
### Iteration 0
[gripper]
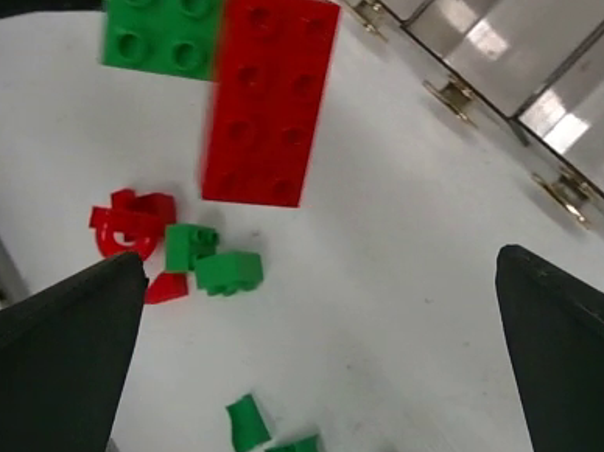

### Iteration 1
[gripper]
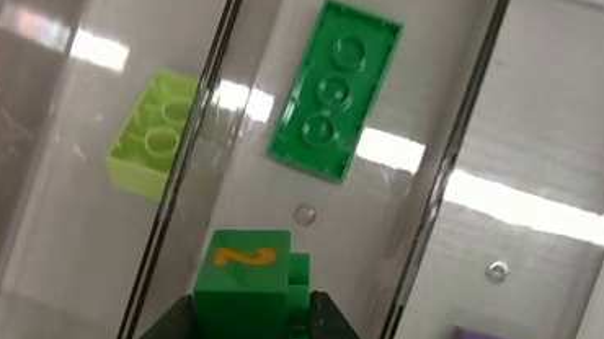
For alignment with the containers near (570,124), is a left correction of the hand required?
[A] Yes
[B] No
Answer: [B]
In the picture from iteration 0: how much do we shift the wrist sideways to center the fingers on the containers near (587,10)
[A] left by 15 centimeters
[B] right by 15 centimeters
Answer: [B]
